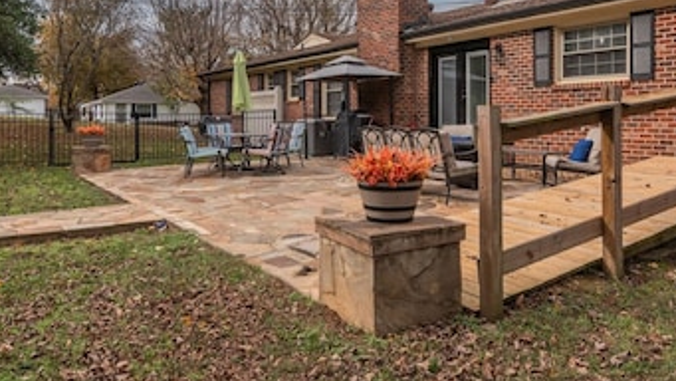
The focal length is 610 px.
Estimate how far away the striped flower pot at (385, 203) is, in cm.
355.3
